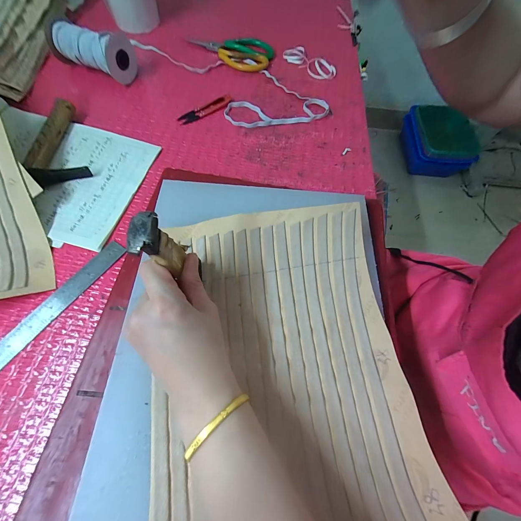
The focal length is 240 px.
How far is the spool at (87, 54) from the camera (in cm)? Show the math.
Edges: (46, 29), (138, 66)
Physical size across the line of sight ≈ 17.2 cm
Size in pixels = √((138 - 46)² + (66 - 29)²) = 99 px
Distance from the camera = focal length · physical size / size in pixels = 240 · 17.2 / 99 = 41.7 cm
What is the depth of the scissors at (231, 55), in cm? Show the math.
Edges: (191, 43), (268, 43)
Physical size across the line of sight ≈ 14.7 cm
Size in pixels = 268 - 191 = 77 px
Distance from the camera = focal length · physical size / size in pixels = 240 · 14.7 / 77 = 45.8 cm
